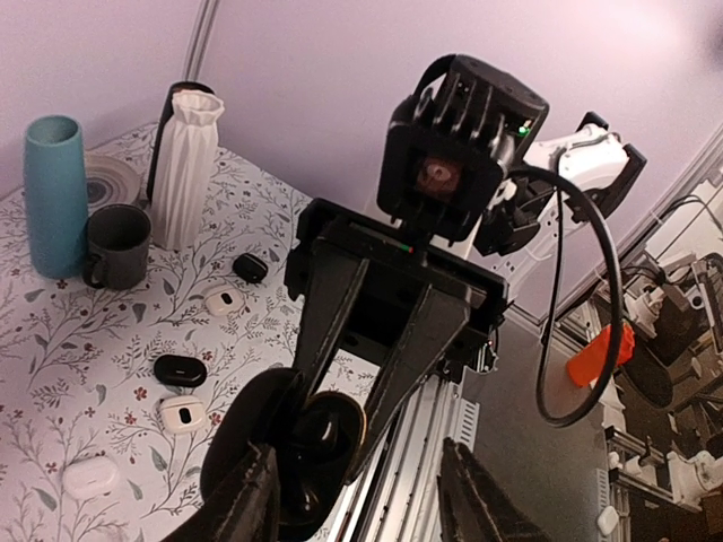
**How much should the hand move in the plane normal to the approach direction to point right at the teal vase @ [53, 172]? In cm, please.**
33.7 cm to the left and 4.0 cm up

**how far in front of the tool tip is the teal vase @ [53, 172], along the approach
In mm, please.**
275 mm

